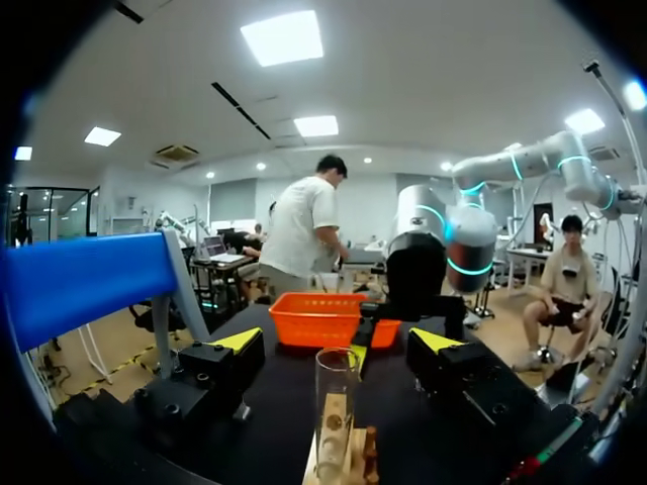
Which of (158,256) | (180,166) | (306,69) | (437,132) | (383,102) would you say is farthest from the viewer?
(180,166)

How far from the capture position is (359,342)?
224 millimetres

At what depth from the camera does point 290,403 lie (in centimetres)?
27.2

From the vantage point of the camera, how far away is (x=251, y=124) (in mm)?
2586

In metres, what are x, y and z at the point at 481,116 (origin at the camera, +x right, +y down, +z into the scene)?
(2.040, -1.893, 1.997)

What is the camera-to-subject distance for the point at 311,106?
2286 mm

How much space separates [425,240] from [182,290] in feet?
0.943

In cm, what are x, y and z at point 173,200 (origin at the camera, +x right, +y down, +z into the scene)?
(-395.0, -129.0, 407.2)

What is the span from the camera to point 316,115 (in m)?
2.540

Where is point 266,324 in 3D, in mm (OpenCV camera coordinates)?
(-193, 204, 564)

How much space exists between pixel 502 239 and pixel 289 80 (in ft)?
16.372

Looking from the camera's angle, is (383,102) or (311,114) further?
(311,114)

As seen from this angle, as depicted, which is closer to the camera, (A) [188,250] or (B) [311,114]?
(A) [188,250]

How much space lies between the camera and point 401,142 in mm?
3406

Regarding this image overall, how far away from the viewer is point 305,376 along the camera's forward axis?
349 mm

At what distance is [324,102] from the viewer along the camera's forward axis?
2.201m

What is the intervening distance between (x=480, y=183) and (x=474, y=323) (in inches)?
80.26

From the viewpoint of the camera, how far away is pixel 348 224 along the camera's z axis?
5.155 meters

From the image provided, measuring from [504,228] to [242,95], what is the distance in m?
6.238

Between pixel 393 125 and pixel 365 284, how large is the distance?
2432mm

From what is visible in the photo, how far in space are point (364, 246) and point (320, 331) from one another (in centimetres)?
322.4

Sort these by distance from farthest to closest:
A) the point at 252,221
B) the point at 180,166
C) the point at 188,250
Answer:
the point at 252,221
the point at 180,166
the point at 188,250
